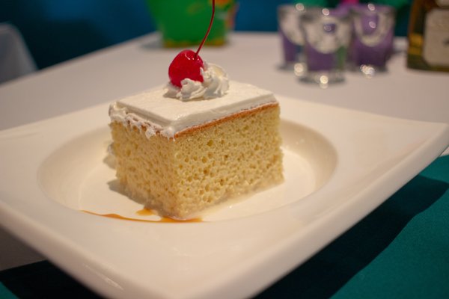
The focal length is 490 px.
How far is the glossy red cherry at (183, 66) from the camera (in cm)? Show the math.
Edges: (181, 50), (181, 87)
Actual span ≈ 2.2 cm
Span in pixels = 87 − 50 = 37 px
Depth = focal length × actual span ÷ span in pixels = 490 × 2.2 ÷ 37 = 29.1 cm
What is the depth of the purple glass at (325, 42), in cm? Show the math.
Edges: (325, 8), (325, 85)
Actual span ≈ 7.9 cm
Span in pixels = 85 − 8 = 77 px
Depth = focal length × actual span ÷ span in pixels = 490 × 7.9 ÷ 77 = 50.3 cm
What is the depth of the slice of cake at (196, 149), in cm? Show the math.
Edges: (112, 149), (281, 149)
Actual span ≈ 10.0 cm
Span in pixels = 281 − 112 = 169 px
Depth = focal length × actual span ÷ span in pixels = 490 × 10.0 ÷ 169 = 29.0 cm
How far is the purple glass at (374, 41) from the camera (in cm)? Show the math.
Edges: (378, 4), (375, 70)
Actual span ≈ 6.9 cm
Span in pixels = √((378 − 375)² + (70 − 4)²) = 66 px
Depth = focal length × actual span ÷ span in pixels = 490 × 6.9 ÷ 66 = 51.2 cm
